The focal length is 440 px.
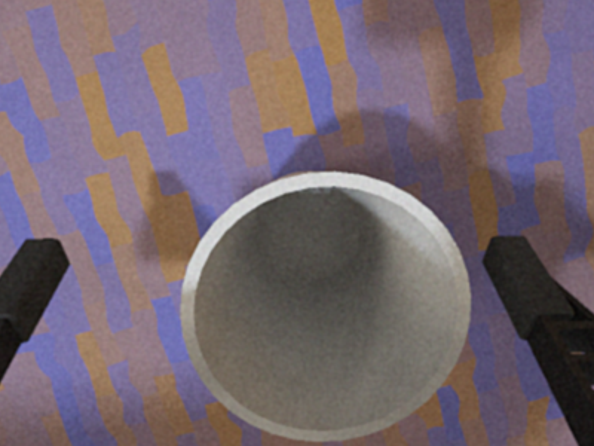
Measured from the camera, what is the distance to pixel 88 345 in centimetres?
18.2

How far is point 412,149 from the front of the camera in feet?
0.547

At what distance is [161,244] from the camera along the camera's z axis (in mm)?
173

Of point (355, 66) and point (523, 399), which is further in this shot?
point (523, 399)

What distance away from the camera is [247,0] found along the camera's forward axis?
0.152 m

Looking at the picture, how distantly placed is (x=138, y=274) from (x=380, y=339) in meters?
0.101

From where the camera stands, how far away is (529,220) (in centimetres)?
17.6

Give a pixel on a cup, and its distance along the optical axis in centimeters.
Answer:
(325, 306), 15.6 centimeters

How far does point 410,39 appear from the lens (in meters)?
0.157

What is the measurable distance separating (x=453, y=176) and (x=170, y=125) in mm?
110

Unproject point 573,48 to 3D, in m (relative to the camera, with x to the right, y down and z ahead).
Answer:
(0.101, -0.064, 0.160)

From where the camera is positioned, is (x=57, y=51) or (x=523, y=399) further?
(x=523, y=399)

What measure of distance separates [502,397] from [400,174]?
111 mm

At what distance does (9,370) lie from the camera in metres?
0.184

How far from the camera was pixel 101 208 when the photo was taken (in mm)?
168

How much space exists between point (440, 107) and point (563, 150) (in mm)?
52

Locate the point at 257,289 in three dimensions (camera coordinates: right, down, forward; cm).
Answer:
(-1.4, 2.3, 15.1)
